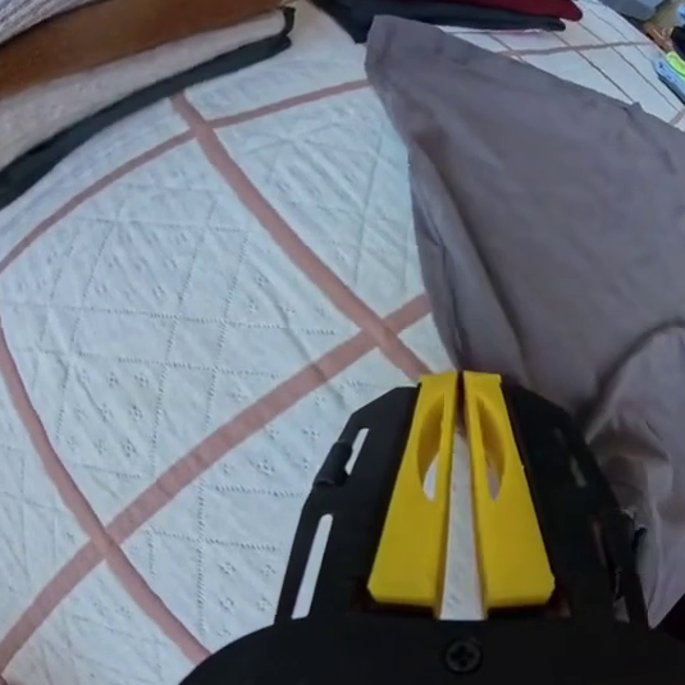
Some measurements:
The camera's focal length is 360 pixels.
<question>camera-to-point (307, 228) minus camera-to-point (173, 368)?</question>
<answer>3.0 cm.</answer>
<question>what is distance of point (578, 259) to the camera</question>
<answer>23.2 cm.</answer>
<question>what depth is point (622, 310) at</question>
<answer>22.1 cm.</answer>
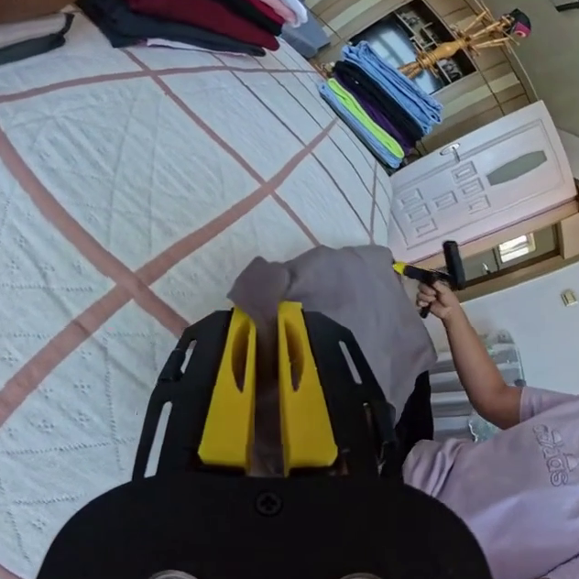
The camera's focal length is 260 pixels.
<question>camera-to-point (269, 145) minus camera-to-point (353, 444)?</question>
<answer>24.8 cm.</answer>
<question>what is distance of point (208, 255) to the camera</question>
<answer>18.2 cm.</answer>
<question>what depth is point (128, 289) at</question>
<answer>13.0 cm.</answer>
